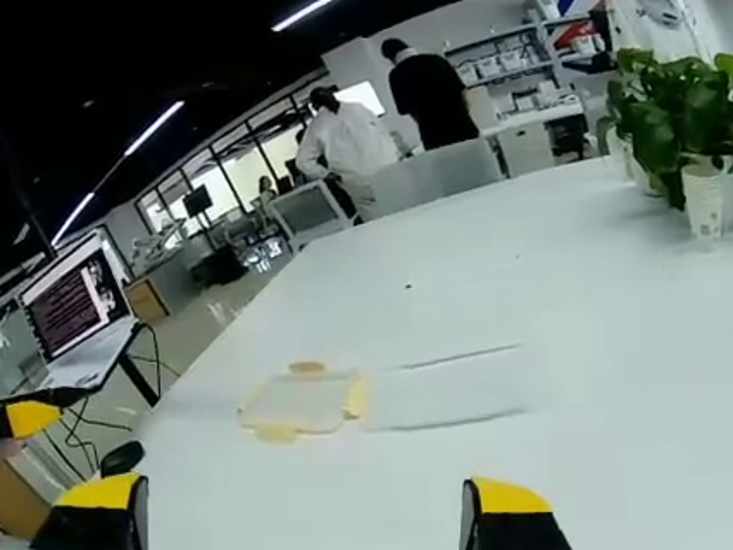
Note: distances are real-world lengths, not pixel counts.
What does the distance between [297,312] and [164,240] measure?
4.756 metres

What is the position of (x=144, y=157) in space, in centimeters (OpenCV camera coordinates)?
(-331.5, -190.9, 461.6)

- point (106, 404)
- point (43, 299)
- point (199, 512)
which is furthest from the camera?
point (106, 404)

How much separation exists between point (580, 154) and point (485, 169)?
303.0 centimetres

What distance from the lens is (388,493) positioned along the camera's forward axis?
0.289 meters

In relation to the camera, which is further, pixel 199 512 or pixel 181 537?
pixel 199 512

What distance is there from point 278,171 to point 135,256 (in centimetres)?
254.3

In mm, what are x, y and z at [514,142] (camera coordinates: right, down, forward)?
(1238, -1079, 2651)

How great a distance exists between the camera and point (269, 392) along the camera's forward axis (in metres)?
0.521

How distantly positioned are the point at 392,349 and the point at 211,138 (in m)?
5.632

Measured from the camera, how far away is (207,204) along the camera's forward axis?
15.574 ft

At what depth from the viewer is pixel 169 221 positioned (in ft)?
16.101

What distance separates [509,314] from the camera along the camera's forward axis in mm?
472

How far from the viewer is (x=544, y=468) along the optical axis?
250mm

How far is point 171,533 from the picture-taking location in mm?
298

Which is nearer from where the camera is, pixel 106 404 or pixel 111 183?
pixel 106 404

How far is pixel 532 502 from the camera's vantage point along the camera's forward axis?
75mm

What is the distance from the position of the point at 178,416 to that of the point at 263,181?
196.80 inches

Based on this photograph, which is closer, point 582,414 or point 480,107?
point 582,414

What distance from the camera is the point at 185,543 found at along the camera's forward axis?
0.281 m

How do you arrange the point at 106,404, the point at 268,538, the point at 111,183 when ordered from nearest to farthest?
the point at 268,538, the point at 106,404, the point at 111,183

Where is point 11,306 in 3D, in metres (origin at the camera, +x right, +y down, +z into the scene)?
(-4.872, 0.312, 3.215)

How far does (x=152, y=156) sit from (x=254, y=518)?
578.3cm
